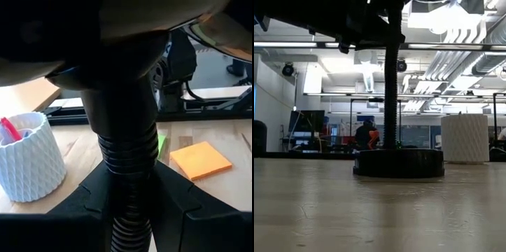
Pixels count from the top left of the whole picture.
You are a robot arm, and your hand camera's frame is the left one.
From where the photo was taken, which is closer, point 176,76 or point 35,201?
point 35,201

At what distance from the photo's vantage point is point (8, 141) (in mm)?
385

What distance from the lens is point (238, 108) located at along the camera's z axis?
49.2 cm

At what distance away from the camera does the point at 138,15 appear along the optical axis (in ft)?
0.170

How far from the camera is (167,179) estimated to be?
0.080 meters

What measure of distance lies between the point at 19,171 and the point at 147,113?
32.8cm

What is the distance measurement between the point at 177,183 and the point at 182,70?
1.401 feet

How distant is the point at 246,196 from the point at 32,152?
1.051 ft

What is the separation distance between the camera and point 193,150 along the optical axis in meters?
0.427

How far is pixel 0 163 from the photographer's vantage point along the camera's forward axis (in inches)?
13.05

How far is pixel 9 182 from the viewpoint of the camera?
1.160ft

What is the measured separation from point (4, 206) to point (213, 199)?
0.412m

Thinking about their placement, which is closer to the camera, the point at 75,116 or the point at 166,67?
the point at 166,67

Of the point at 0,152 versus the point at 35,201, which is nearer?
the point at 0,152

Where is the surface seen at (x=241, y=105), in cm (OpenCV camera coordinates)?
(24.0, -4.3, 48.8)

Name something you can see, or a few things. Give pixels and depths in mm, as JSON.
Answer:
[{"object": "lamp", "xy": [120, 151], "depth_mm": 79}]

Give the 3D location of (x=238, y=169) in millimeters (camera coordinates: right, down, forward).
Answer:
(182, 70, 378)

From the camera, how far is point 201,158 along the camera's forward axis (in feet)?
1.329
